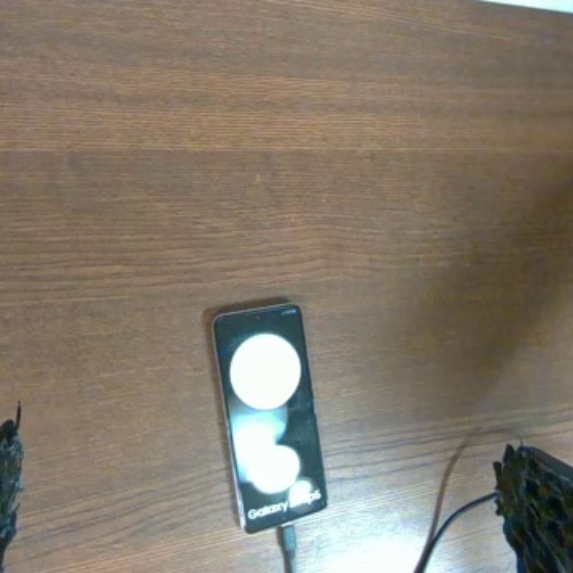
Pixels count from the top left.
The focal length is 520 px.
I need the length of the phone at pixel (257, 333). In inches, please. -> 6.4 inches.
how wide would u say the phone at pixel (257, 333) is
In inches, please. -> 2.7 inches.
Camera-to-phone at pixel (257, 333) range (inches)? -> 15.4 inches.
